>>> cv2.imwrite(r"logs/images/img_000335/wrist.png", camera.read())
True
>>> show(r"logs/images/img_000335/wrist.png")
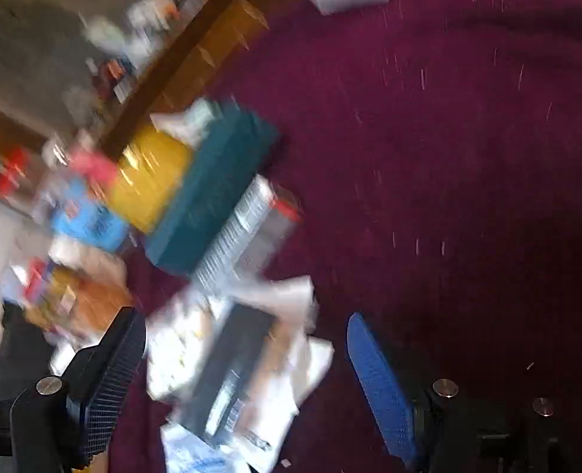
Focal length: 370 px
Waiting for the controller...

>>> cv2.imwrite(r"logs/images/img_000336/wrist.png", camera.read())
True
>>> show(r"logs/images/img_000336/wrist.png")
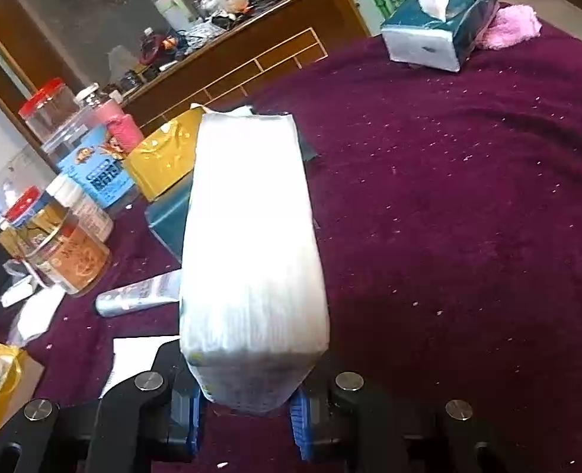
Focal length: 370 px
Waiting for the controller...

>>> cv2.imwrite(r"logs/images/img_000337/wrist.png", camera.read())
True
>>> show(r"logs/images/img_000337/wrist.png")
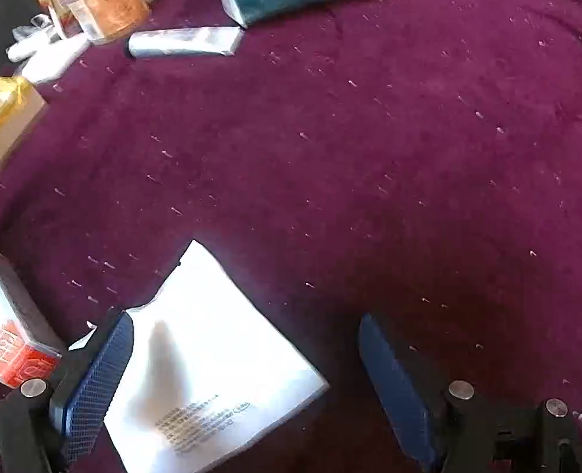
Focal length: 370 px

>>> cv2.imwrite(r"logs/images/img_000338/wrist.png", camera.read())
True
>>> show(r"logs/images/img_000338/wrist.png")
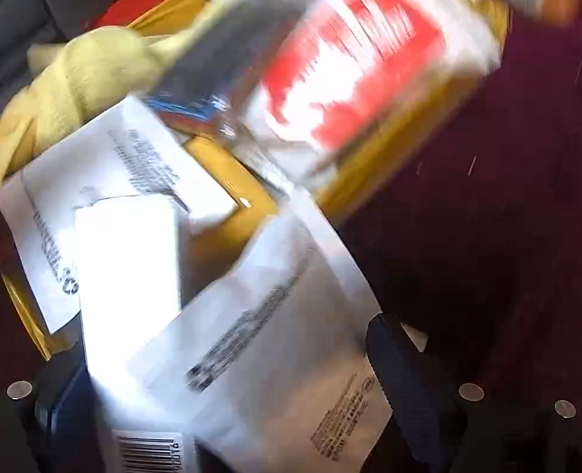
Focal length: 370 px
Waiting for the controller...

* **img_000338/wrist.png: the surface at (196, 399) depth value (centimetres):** 8
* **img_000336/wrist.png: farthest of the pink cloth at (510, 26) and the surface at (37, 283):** surface at (37, 283)
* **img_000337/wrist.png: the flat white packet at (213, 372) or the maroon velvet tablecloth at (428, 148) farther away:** maroon velvet tablecloth
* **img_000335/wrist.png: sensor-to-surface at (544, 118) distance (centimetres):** 14
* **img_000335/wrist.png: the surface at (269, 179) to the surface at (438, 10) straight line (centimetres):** 20
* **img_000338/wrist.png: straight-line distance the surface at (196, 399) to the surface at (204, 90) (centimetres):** 10
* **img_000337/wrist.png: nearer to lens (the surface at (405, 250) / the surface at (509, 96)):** surface at (405, 250)
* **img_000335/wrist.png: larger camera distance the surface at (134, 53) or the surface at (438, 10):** surface at (134, 53)
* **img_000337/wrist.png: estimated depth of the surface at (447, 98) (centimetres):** 18
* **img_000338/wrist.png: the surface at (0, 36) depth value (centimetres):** 64
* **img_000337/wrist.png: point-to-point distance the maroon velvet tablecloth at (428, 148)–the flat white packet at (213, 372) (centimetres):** 14
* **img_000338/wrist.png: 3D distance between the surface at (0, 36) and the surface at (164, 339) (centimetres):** 110
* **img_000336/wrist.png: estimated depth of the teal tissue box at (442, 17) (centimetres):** 29
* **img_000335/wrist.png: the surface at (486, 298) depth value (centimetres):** 14
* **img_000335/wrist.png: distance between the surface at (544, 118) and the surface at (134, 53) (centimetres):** 115
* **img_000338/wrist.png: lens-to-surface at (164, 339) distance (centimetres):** 8
